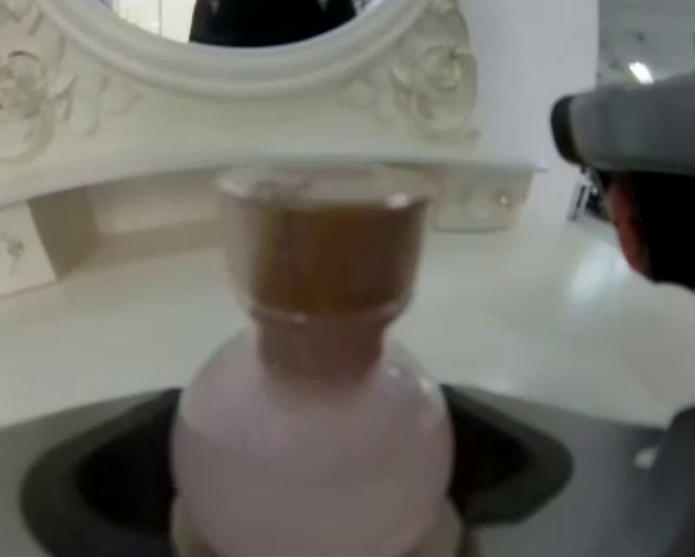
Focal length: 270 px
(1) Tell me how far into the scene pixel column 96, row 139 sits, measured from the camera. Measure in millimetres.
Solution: 183 millimetres
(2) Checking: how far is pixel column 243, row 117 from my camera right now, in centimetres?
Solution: 24.0 centimetres
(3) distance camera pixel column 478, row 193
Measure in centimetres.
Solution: 28.2 centimetres
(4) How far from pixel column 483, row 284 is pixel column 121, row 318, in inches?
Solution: 10.9 inches
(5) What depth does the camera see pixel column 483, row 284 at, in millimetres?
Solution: 224 millimetres
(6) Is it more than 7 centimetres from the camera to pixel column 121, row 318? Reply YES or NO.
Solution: YES
